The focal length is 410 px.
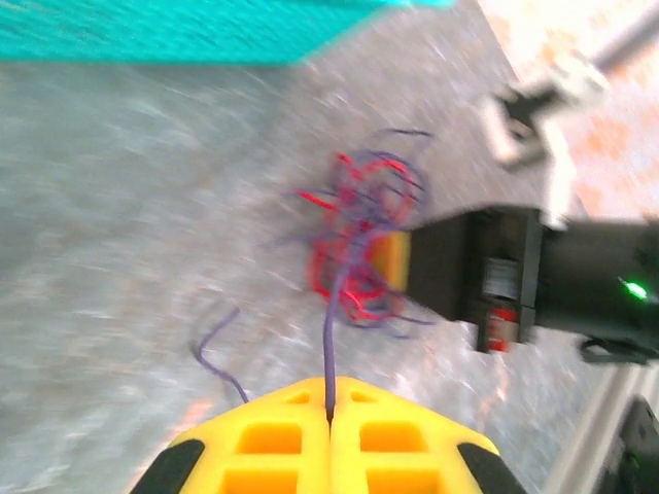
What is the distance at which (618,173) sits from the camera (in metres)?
0.558

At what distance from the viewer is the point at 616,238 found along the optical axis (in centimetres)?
17.7

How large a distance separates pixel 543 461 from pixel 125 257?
329 mm

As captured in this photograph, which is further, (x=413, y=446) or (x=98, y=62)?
(x=98, y=62)

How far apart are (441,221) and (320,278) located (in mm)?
76

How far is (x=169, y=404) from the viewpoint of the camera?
17.3cm

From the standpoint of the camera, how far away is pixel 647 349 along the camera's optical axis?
6.80 inches

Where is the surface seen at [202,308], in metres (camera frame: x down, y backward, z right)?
(0.029, -0.194, -0.059)

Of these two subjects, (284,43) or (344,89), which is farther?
(344,89)

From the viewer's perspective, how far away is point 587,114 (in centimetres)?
56.1

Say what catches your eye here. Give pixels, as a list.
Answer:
- thin dark purple cable (326,340)

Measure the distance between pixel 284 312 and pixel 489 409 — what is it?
179mm

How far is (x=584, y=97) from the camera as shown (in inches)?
6.80

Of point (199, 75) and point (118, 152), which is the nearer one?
point (118, 152)

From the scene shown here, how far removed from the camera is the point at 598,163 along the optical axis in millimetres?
570

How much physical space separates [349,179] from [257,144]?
70 mm

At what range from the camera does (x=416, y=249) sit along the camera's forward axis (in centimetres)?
22.1

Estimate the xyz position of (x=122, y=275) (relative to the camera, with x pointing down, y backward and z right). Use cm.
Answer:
(1.2, -17.8, -9.0)
